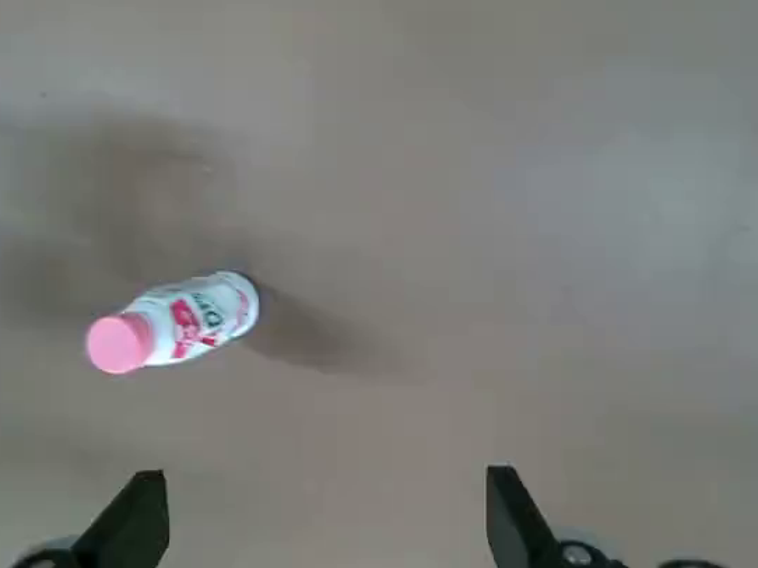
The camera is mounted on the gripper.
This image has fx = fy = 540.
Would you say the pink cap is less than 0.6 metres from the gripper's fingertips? yes
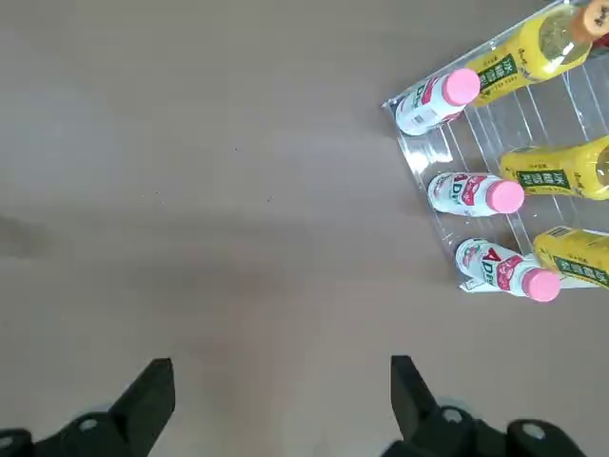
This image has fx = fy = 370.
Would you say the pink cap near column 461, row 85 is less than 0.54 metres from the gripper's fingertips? yes
